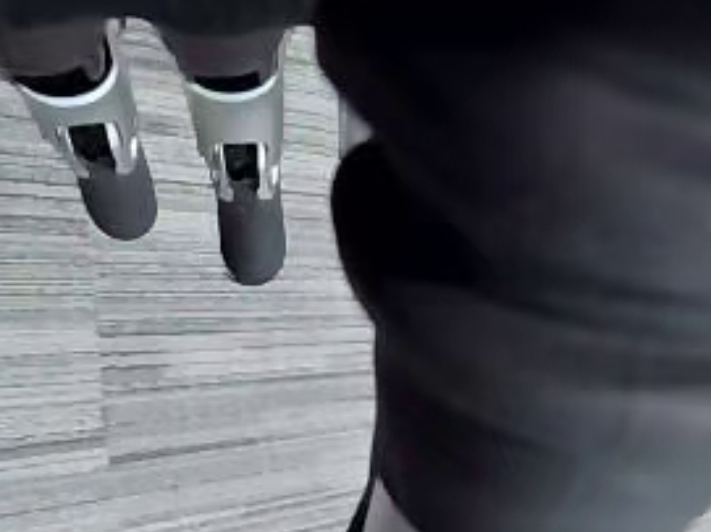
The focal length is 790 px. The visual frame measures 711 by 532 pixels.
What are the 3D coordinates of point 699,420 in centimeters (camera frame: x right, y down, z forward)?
(3.7, 1.7, 8.4)

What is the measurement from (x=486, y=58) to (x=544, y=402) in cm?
3.4

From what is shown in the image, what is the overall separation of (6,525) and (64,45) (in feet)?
1.862

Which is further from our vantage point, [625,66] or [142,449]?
[142,449]

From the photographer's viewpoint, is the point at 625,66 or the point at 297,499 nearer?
the point at 625,66

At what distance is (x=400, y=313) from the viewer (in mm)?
83

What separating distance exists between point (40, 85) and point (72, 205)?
523 millimetres

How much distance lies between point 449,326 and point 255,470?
0.679 m

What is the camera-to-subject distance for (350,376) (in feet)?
2.624

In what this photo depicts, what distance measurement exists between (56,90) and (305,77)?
655 mm

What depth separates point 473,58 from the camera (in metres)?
0.066

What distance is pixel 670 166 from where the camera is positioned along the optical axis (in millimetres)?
66

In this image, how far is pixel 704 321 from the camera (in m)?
0.076

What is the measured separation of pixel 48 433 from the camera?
61.4 cm

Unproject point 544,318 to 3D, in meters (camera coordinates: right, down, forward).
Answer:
(0.018, 0.005, 0.075)

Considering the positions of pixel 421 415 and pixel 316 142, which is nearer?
pixel 421 415

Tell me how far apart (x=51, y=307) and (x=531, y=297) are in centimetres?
60.7

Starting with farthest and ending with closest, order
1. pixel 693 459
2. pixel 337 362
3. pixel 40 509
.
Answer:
pixel 337 362 → pixel 40 509 → pixel 693 459

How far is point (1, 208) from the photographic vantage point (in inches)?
24.00

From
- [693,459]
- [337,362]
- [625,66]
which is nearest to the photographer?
[625,66]

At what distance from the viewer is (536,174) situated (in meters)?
0.067

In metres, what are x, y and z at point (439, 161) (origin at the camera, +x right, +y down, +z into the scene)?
(0.007, -0.009, 0.071)

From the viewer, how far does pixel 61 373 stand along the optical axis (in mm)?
625
